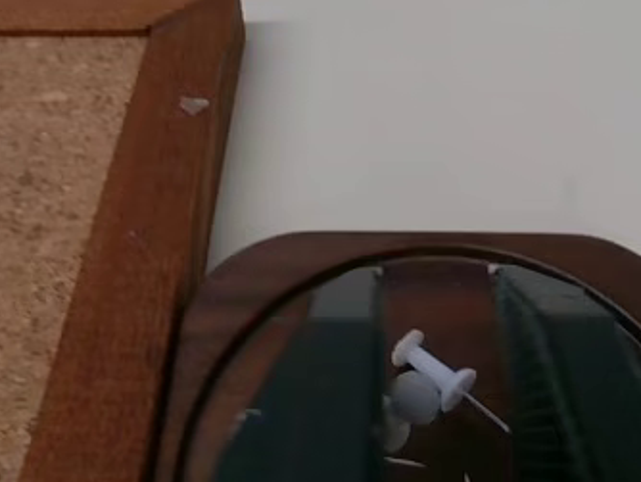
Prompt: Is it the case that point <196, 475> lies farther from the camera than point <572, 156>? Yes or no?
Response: No

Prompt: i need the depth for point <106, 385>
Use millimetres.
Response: I'd say 123 mm.

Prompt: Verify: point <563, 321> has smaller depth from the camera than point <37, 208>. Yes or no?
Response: Yes

